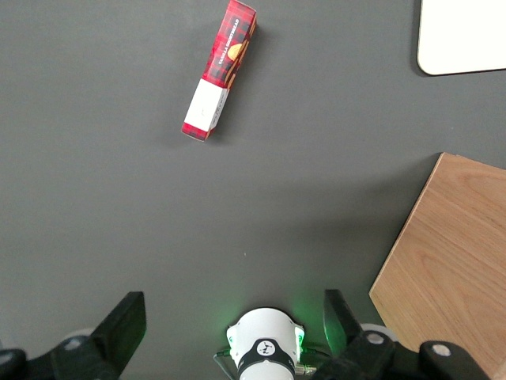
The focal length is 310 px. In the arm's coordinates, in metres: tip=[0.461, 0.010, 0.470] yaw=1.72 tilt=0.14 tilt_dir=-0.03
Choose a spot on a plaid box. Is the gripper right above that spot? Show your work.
Plaid box: pixel (231, 43)
Spot straight below the gripper: (253, 150)
Gap right in the image ≈ -0.028 m
Gap up in the image ≈ 0.177 m
Image right, in the arm's axes = (cos(yaw), sin(yaw)) = (cos(1.72), sin(1.72)) = (-0.149, 0.989)
Image up, in the arm's axes = (-sin(yaw), cos(yaw)) = (-0.989, -0.149)
Move = gap right · image right + gap up · image up = -0.028 · (-0.149, 0.989) + 0.177 · (-0.989, -0.149) = (-0.171, -0.054) m
Target = tip + move = (0.461, 0.010) + (-0.171, -0.054) = (0.290, -0.044) m
Length of the move = √((-0.171)² + (-0.054)²) = 0.179 m
Lined up (within 0.02 m)? 0.179 ≥ 0.02, so no
